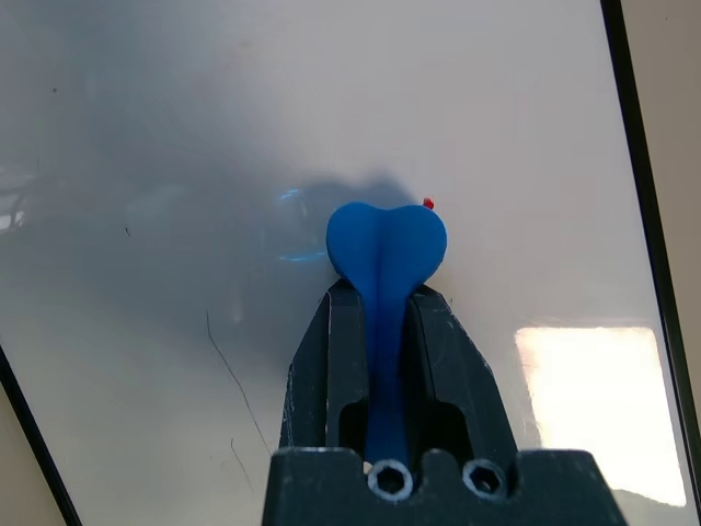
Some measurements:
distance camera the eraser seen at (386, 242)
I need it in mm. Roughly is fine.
109 mm

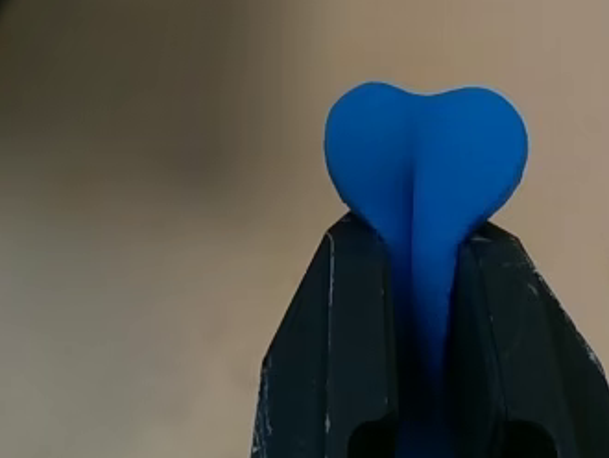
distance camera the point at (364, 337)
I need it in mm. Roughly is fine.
87 mm

